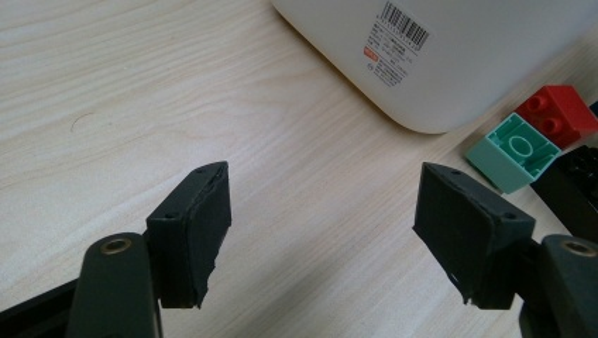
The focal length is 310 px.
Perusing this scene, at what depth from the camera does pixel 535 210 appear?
170mm

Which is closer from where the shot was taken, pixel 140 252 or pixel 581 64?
pixel 140 252

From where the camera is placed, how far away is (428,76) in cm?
14.0

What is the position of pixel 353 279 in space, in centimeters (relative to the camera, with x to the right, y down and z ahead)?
(2.4, 5.0, 13.7)

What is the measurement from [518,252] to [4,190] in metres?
0.191

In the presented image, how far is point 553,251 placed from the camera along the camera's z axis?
6.0 centimetres

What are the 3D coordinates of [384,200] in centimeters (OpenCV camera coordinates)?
(4.4, 1.6, 15.9)

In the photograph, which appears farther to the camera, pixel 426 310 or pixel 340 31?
pixel 340 31

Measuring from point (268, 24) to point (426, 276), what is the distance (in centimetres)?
18.4

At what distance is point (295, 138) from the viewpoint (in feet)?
0.555

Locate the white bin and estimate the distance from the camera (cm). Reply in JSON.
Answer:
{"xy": [494, 64], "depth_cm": 12.8}

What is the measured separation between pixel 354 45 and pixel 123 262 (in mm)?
145

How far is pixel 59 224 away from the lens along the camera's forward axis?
0.429 feet

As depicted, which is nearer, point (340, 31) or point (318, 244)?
point (318, 244)

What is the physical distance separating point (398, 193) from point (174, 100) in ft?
0.435

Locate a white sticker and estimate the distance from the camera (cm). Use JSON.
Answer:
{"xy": [397, 44], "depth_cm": 14.0}

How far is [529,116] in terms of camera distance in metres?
0.181

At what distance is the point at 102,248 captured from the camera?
65 millimetres

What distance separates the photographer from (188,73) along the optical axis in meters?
0.180
